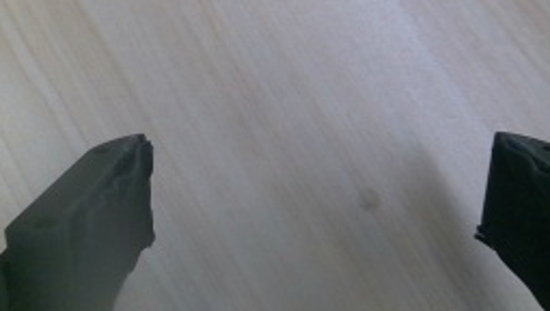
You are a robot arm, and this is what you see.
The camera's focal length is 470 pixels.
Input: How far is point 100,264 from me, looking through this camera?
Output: About 7.6 cm.
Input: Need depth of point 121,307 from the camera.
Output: About 14.7 cm.
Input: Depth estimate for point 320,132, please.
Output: About 14.0 cm.
